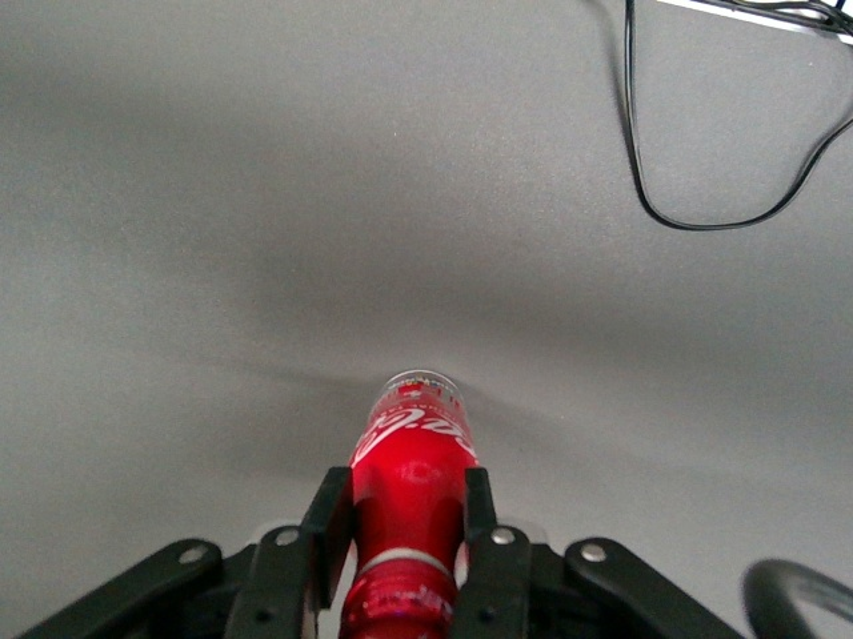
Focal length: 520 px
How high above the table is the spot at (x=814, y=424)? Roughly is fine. It's 0 inches up.
